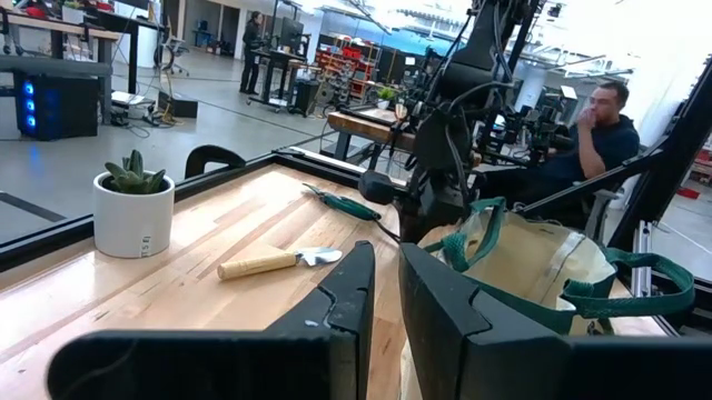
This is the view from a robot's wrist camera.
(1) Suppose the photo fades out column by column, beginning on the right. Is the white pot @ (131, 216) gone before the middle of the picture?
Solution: no
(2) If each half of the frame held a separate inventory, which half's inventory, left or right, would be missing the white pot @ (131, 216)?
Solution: right
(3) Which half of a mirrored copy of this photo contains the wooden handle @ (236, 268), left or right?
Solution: right
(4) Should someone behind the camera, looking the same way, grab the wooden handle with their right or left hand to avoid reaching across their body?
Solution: left
